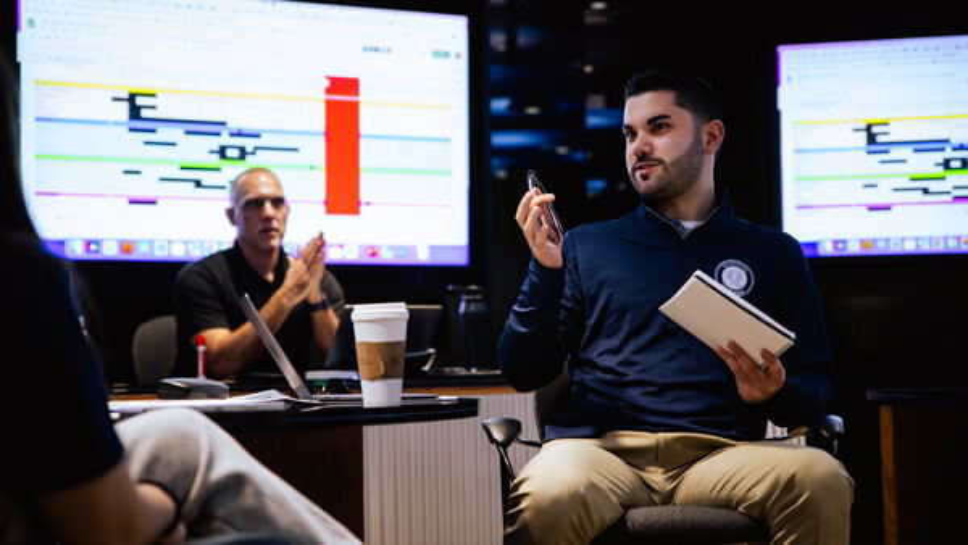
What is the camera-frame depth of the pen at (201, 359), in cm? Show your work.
Opposite edges: (201, 334), (201, 378)
Physical size across the line of sight ≈ 11.9 cm
Size in the image = 378 - 334 = 44 px
Focal length ≈ 990 px
Depth = focal length · physical size / size in the image = 990 · 11.9 / 44 = 267.8 cm
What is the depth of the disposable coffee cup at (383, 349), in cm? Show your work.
Opposite edges: (378, 303), (385, 407)
Physical size across the line of sight ≈ 17.2 cm
Size in the image = √((385 - 378)² + (407 - 303)²) = 104 px
Depth = focal length · physical size / size in the image = 990 · 17.2 / 104 = 163.7 cm
